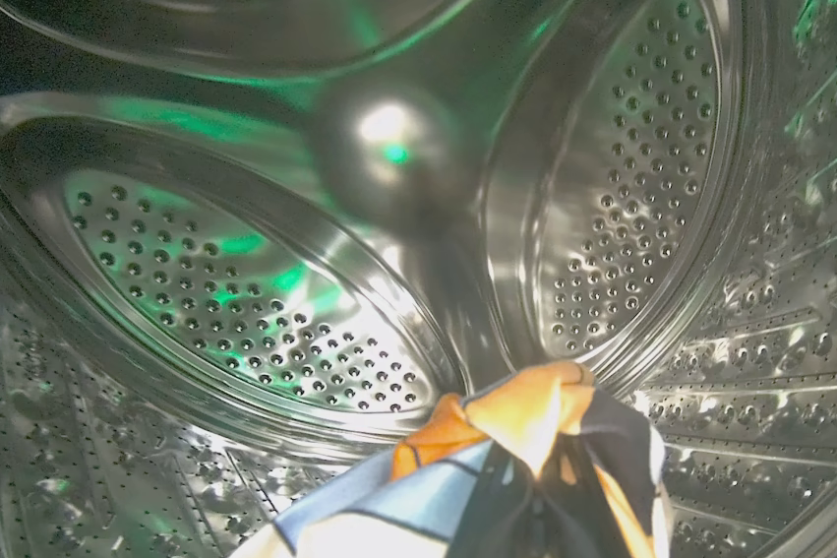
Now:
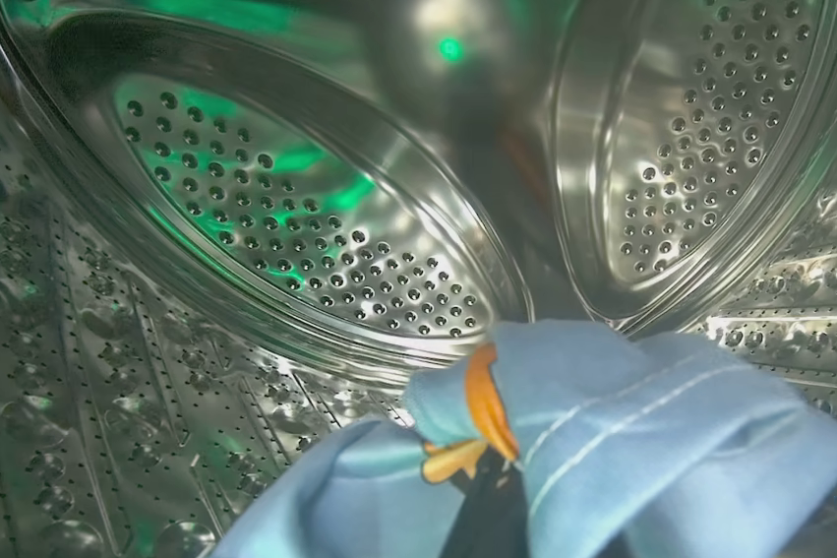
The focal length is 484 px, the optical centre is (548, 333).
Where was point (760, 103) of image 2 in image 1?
[668, 207]
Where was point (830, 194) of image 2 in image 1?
[732, 282]
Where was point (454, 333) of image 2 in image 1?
[394, 408]
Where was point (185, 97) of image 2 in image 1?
[135, 191]
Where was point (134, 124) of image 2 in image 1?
[82, 213]
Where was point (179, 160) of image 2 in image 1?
[125, 247]
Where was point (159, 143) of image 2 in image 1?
[107, 231]
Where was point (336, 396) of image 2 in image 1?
[270, 473]
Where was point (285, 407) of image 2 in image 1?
[216, 486]
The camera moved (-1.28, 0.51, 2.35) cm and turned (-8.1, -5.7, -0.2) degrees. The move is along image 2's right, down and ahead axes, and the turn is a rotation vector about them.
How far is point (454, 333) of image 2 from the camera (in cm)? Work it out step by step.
In image 1: (394, 408)
Lens distortion: small
With the camera's turn undone = (394, 408) rotated by (8.1, 5.7, 0.2) degrees = (447, 337)
Disparity in x = 447 - 454 = -7 px, too small to triangulate
Estimated depth ~ 39.6 cm
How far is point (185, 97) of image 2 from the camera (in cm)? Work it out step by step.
In image 1: (135, 191)
Lens distortion: too large to triangulate
Estimated depth ~ 28.0 cm
